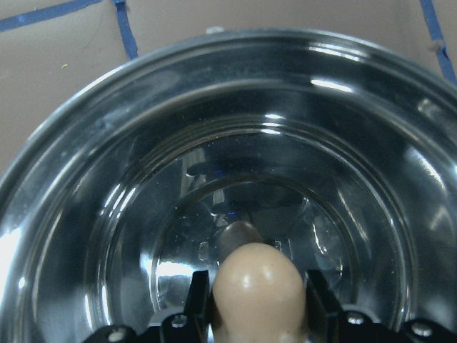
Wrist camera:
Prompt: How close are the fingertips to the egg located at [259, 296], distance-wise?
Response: 3.0 centimeters

